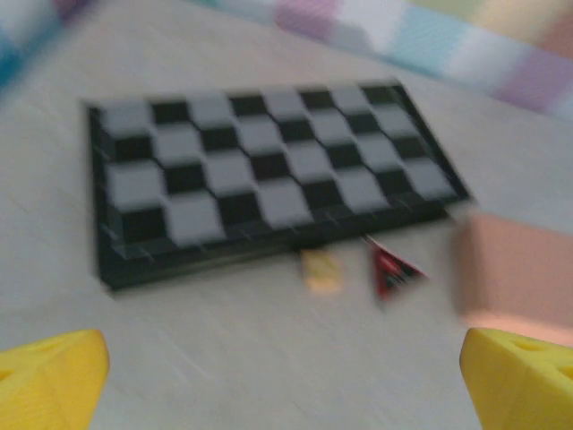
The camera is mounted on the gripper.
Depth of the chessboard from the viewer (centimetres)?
31.5cm
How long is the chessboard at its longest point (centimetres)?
35.0cm
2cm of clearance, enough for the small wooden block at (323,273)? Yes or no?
No
